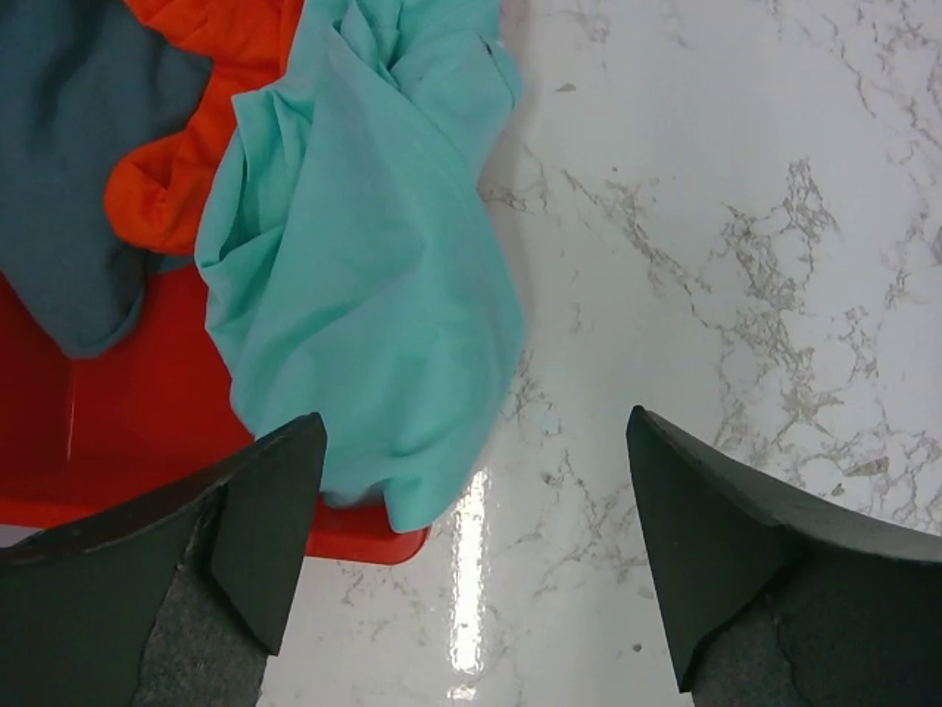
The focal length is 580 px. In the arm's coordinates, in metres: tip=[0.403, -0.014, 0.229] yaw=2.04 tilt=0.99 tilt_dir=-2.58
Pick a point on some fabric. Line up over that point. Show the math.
Fabric: at (364, 308)
Going straight down, the gripper lands at: (526, 421)
Error right in the image: about -0.075 m
Error up in the image: about 0.057 m
Image right, in the arm's axes = (cos(yaw), sin(yaw)) = (cos(2.04), sin(2.04)) = (-0.452, 0.892)
Image up, in the arm's axes = (-sin(yaw), cos(yaw)) = (-0.892, -0.452)
Move = error right * image right + error up * image up = -0.075 * (-0.452, 0.892) + 0.057 * (-0.892, -0.452) = (-0.017, -0.093) m
New position = tip + move = (0.403, -0.014) + (-0.017, -0.093) = (0.386, -0.107) m
Distance to move = sqrt((-0.017)^2 + (-0.093)^2) = 0.095 m
Already lined up (within 0.02 m)? 0.095 >= 0.02, so no
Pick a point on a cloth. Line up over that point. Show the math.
Cloth: at (158, 187)
Going straight down, the gripper lands at: (526, 421)
Error right in the image: about -0.211 m
Error up in the image: about 0.137 m
Image right, in the arm's axes = (cos(yaw), sin(yaw)) = (cos(2.04), sin(2.04)) = (-0.452, 0.892)
Image up, in the arm's axes = (-sin(yaw), cos(yaw)) = (-0.892, -0.452)
Move = error right * image right + error up * image up = -0.211 * (-0.452, 0.892) + 0.137 * (-0.892, -0.452) = (-0.027, -0.250) m
New position = tip + move = (0.403, -0.014) + (-0.027, -0.250) = (0.376, -0.264) m
Distance to move = sqrt((-0.027)^2 + (-0.250)^2) = 0.251 m
Already lined up (within 0.02 m)? 0.251 >= 0.02, so no
